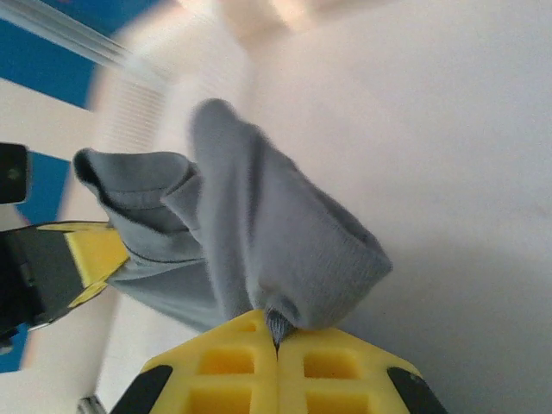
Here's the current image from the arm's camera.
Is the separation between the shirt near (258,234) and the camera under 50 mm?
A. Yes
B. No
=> B
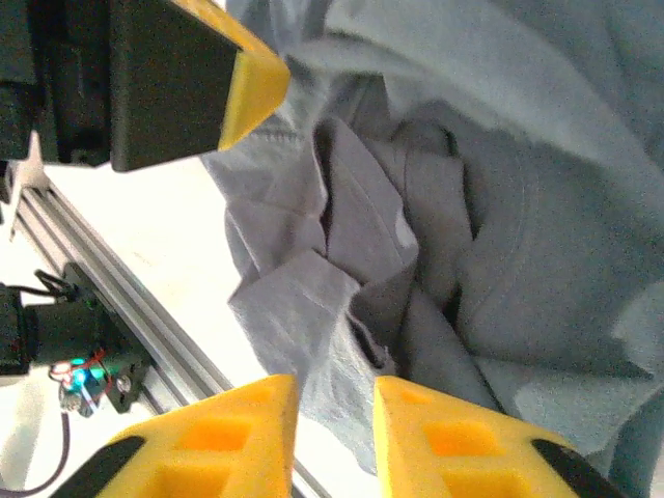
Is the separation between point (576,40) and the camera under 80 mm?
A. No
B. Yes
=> A
